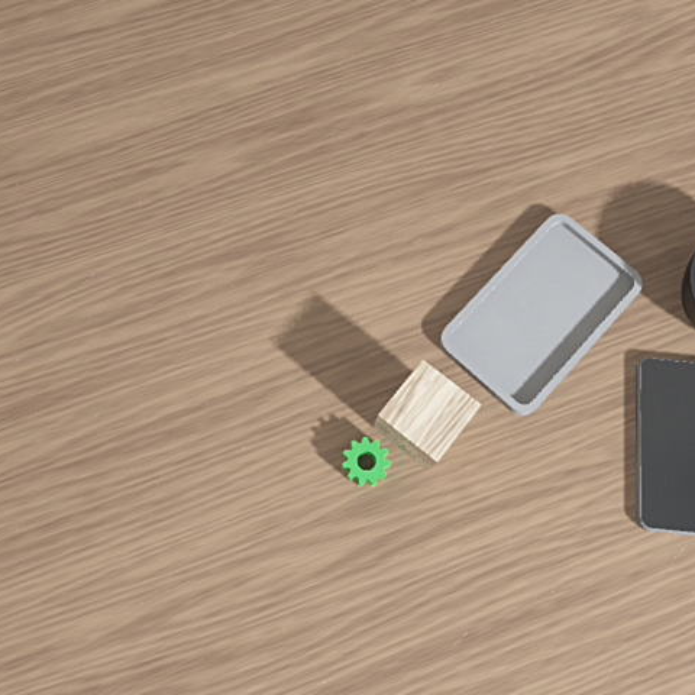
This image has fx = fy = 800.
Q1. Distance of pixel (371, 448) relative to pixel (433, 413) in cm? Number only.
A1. 6.3

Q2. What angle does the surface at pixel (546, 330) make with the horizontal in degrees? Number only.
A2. 0

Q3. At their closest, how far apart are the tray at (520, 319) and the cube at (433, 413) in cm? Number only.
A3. 2.9

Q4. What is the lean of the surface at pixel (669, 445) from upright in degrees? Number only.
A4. 90

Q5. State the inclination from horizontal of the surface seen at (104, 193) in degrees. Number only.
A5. 0

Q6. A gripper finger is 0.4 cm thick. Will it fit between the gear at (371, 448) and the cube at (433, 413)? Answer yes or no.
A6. yes

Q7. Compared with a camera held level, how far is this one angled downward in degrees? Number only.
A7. 75

